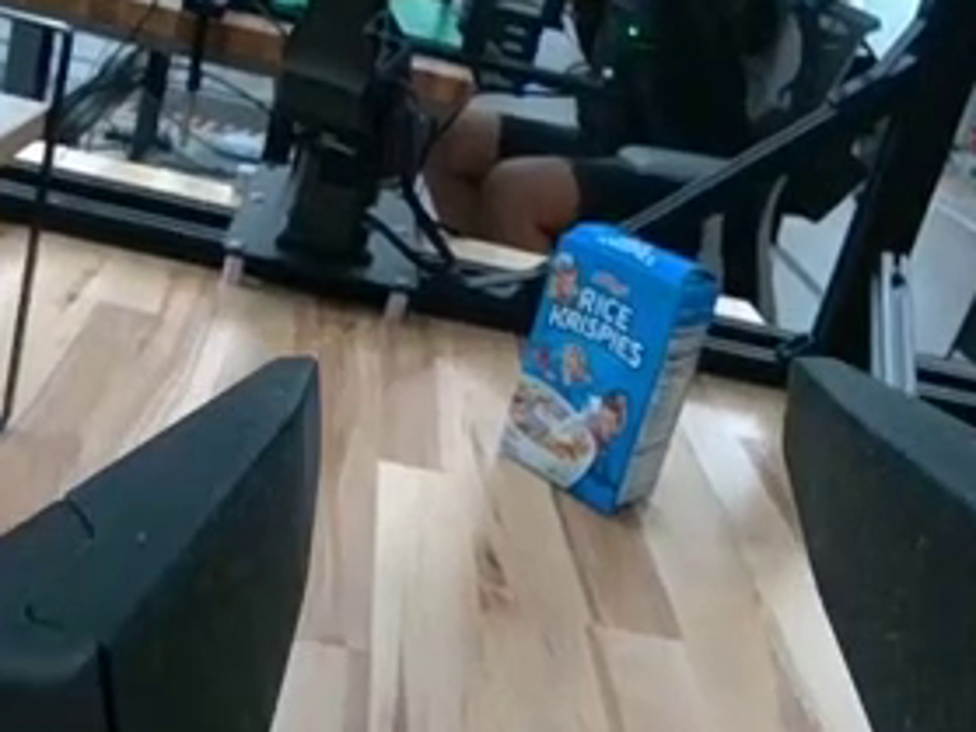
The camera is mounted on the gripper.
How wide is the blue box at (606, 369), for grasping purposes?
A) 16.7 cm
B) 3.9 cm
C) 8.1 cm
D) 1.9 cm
C
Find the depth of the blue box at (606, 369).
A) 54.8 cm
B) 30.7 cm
A
